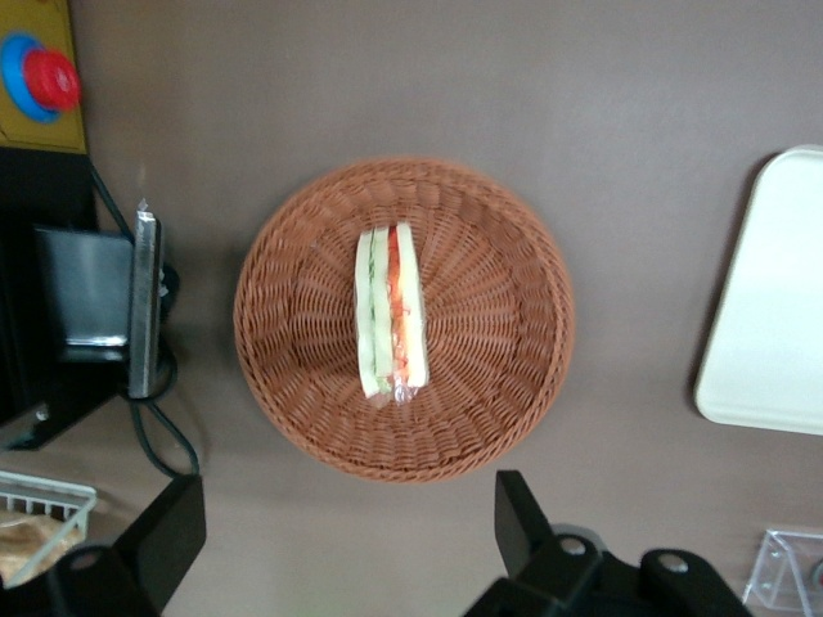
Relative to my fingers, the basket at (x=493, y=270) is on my right.
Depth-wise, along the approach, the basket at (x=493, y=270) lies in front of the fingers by 0.30 m.
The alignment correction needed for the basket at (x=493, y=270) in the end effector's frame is 0.09 m to the right and 0.04 m up.
